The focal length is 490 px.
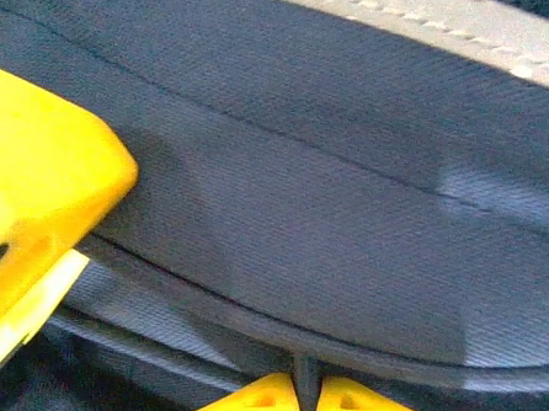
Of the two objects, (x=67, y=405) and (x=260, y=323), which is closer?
(x=260, y=323)

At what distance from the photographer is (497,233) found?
7.5 centimetres

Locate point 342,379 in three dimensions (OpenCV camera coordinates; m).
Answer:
(0.012, 0.032, 0.086)

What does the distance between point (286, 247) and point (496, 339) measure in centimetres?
3.7

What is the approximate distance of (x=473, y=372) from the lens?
76 mm

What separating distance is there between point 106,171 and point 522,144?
0.211 feet

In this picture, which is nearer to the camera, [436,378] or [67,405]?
[436,378]

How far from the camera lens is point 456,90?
71 millimetres

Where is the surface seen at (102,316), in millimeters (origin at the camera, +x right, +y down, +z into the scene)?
(-35, 23, 101)

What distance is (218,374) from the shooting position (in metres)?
0.10

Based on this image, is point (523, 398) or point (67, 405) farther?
point (67, 405)

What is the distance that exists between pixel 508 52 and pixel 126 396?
0.337 ft

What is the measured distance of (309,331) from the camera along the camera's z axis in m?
0.08

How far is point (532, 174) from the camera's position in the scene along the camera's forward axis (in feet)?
0.23

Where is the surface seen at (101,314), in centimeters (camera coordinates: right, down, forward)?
(-3.5, 2.2, 10.1)

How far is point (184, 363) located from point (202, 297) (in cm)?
2.1

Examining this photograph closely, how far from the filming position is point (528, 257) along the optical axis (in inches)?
2.90

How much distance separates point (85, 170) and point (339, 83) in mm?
41

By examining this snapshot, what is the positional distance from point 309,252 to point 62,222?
0.124ft

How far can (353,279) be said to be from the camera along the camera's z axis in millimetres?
80

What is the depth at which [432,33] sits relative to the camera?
7.2cm
